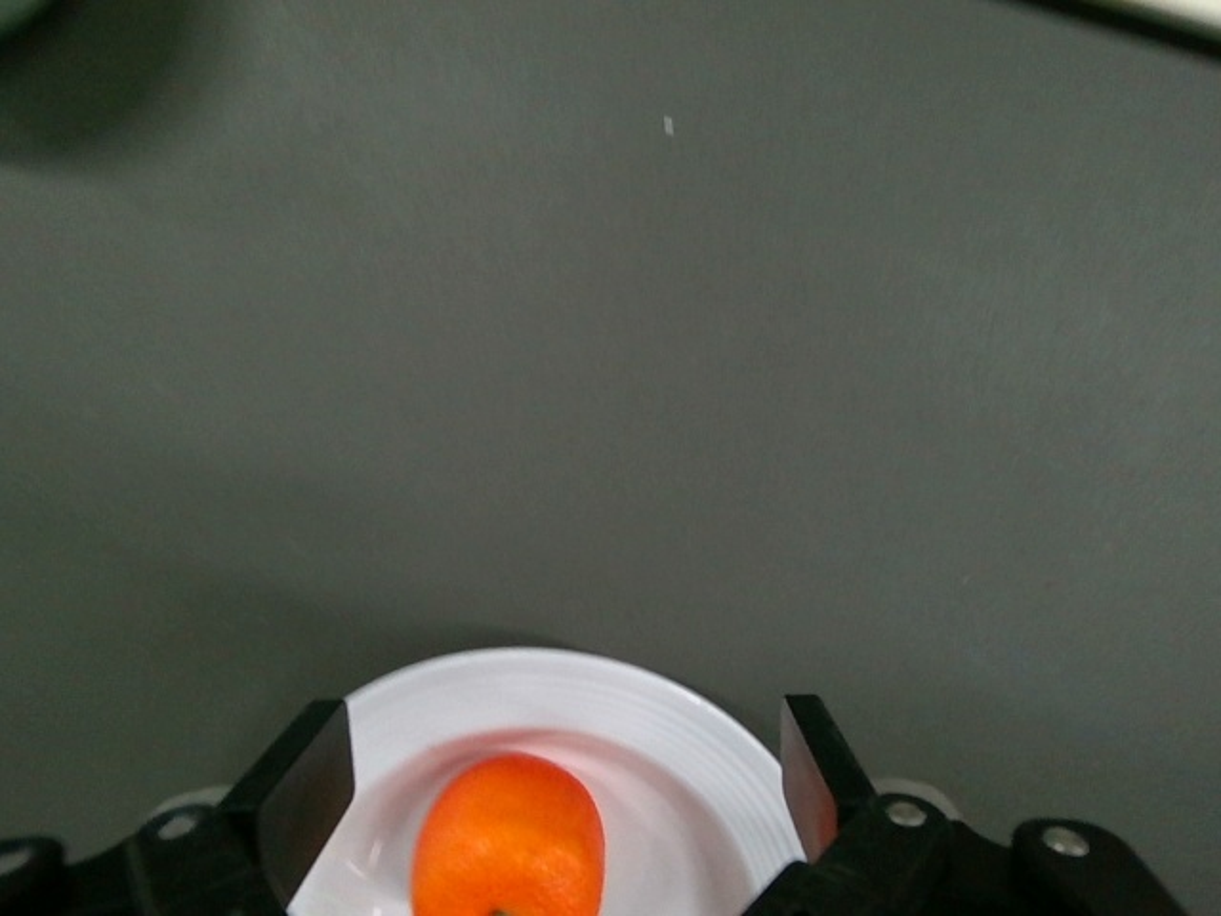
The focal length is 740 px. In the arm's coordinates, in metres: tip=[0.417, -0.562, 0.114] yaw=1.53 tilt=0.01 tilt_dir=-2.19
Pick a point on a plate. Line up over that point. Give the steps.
Plate: pixel (630, 735)
Where the gripper would land: (592, 604)
Gap right in the image ≈ 0.014 m
Gap up in the image ≈ -0.040 m
Image right, in the arm's axes = (cos(yaw), sin(yaw)) = (cos(1.53), sin(1.53)) = (0.041, 0.999)
Image up, in the arm's axes = (-sin(yaw), cos(yaw)) = (-0.999, 0.041)
Move = gap right × image right + gap up × image up = 0.014 × (0.041, 0.999) + (-0.040) × (-0.999, 0.041) = (0.041, 0.012) m
Target = tip + move = (0.417, -0.562) + (0.041, 0.012) = (0.458, -0.550) m
Length of the move = √(0.041² + 0.012²) = 0.043 m
Lined up before the move (within 0.02 m)? 0.043 ≥ 0.02, so no
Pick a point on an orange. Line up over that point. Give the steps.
Orange: pixel (506, 838)
Where the gripper would land: (592, 604)
Gap right in the image ≈ -0.027 m
Gap up in the image ≈ -0.062 m
Image right, in the arm's axes = (cos(yaw), sin(yaw)) = (cos(1.53), sin(1.53)) = (0.041, 0.999)
Image up, in the arm's axes = (-sin(yaw), cos(yaw)) = (-0.999, 0.041)
Move = gap right × image right + gap up × image up = -0.027 × (0.041, 0.999) + (-0.062) × (-0.999, 0.041) = (0.061, -0.030) m
Target = tip + move = (0.417, -0.562) + (0.061, -0.030) = (0.478, -0.592) m
Length of the move = √(0.061² + (-0.030)²) = 0.068 m
Lined up before the move (within 0.02 m)? 0.068 ≥ 0.02, so no
